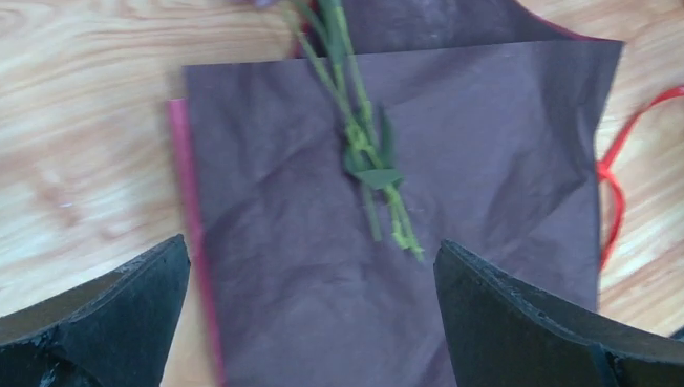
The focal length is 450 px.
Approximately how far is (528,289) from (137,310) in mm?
89

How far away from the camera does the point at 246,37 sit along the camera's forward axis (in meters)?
0.272

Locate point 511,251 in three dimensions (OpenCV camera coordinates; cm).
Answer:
(11.9, 4.1, 32.8)

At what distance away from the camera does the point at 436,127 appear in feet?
0.980

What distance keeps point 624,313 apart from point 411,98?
26.3cm

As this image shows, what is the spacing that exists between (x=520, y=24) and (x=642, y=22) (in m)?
0.127

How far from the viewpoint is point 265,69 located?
264 mm

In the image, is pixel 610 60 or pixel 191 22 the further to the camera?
pixel 610 60

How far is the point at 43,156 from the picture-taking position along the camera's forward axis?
0.773 ft

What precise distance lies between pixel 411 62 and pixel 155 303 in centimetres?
22.2

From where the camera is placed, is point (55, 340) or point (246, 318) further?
point (246, 318)

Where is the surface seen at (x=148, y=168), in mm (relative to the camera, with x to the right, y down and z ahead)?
(-112, -15, 254)

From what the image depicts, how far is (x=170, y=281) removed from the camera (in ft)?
0.421

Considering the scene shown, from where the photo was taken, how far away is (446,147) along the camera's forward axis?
30.3 cm

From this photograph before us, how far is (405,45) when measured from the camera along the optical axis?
0.307 metres

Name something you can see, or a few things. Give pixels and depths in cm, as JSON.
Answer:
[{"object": "flowers", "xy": [356, 117], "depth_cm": 27.8}, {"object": "wooden tabletop", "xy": [20, 97], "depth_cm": 23.1}, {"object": "red ribbon", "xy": [606, 167], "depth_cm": 37.1}, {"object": "maroon wrapping paper", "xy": [482, 149], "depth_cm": 30.6}]

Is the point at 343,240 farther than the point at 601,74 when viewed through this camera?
No

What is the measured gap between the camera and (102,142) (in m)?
0.245
